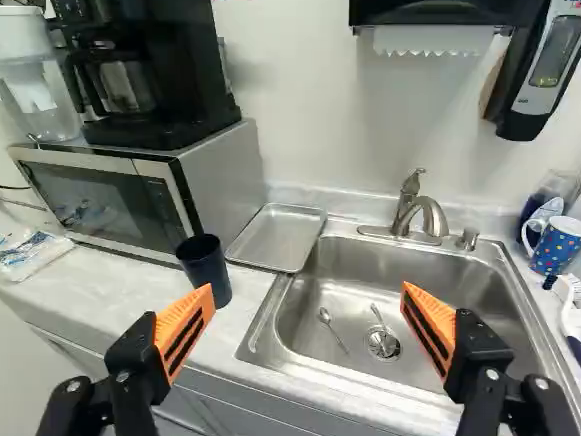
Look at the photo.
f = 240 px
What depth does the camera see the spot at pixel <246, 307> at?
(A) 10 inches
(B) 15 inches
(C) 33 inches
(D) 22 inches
D
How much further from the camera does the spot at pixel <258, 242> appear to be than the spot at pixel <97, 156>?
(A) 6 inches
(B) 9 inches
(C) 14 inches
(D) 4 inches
B
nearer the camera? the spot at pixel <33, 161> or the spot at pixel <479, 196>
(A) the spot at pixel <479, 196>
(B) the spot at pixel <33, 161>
B
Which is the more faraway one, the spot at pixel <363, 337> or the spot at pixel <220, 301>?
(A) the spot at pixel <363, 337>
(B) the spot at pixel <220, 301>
A
